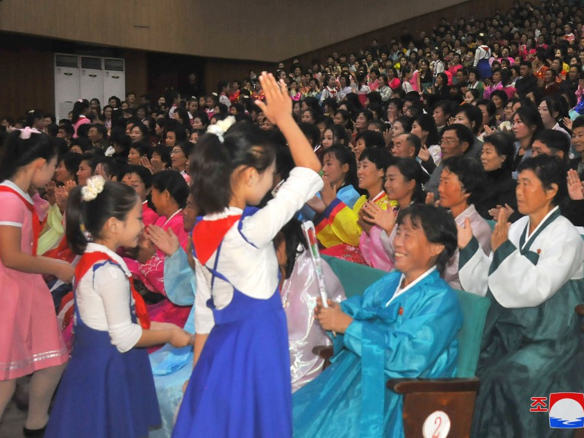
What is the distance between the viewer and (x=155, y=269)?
3485mm

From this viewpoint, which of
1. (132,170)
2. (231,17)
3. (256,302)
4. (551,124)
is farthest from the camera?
(231,17)

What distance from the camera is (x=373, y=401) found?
2.32 m

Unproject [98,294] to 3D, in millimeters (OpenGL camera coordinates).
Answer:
(-626, -245, -2320)

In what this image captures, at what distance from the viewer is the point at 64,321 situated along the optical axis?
378 centimetres

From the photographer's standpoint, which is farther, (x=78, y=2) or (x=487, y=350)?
(x=78, y=2)

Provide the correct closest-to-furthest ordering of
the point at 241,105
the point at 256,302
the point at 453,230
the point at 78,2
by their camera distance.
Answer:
the point at 256,302
the point at 453,230
the point at 241,105
the point at 78,2

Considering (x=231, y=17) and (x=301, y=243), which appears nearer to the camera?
(x=301, y=243)

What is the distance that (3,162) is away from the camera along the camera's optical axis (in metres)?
2.82

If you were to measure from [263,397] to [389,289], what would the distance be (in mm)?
830

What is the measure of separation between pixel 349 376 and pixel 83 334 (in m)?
0.91

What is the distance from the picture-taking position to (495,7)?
62.2 feet

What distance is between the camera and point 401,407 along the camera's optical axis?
2323mm

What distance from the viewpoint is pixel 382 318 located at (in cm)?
246

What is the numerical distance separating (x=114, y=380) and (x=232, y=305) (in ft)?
2.30

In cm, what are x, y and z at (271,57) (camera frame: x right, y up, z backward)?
(-49, 395, -1749)

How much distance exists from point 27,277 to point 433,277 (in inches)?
63.6

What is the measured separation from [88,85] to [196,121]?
739cm

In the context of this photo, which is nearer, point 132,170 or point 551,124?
point 132,170

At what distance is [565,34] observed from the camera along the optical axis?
13.3 meters

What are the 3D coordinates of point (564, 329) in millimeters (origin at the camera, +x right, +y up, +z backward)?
(1036, -419, -2674)

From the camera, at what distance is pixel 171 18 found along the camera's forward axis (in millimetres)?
15338

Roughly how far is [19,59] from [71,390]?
43.9ft
